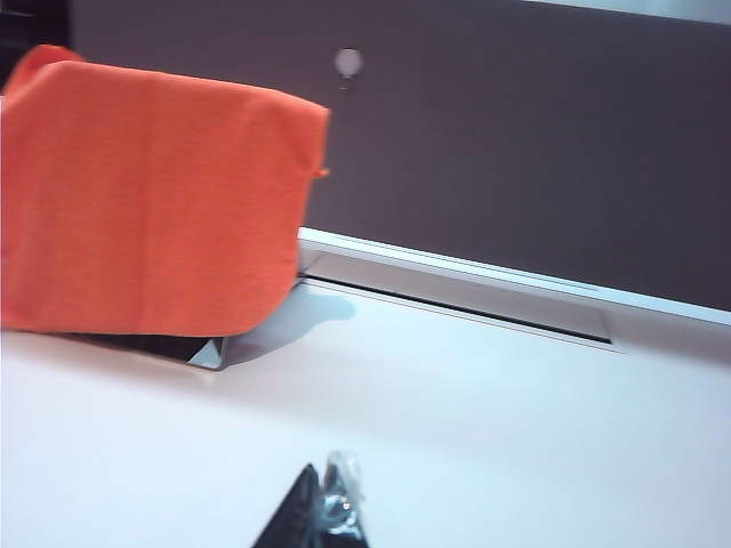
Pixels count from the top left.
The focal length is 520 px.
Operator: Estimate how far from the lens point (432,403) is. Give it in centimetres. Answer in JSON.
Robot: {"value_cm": 43.3}
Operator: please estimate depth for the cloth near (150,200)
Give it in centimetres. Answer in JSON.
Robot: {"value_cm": 43.3}
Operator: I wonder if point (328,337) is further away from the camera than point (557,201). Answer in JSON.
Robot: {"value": false}
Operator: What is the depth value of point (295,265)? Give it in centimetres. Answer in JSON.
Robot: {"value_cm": 47.3}
